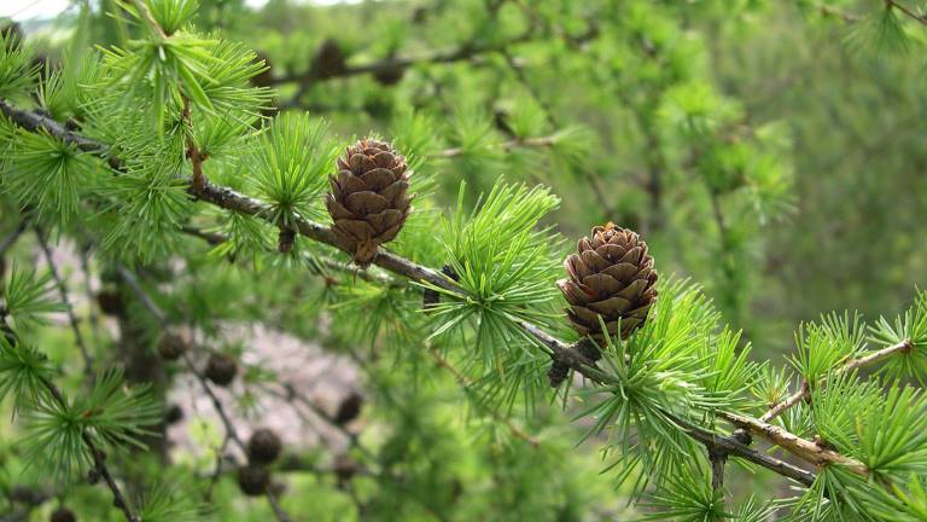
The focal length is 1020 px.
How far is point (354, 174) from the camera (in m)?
0.256
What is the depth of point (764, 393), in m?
0.267
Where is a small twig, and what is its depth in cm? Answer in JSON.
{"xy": [66, 303], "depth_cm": 31.7}
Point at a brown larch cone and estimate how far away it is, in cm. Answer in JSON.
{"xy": [607, 286], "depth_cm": 25.1}
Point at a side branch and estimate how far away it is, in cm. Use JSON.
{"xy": [839, 371], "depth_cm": 24.9}
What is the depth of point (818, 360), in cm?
25.7
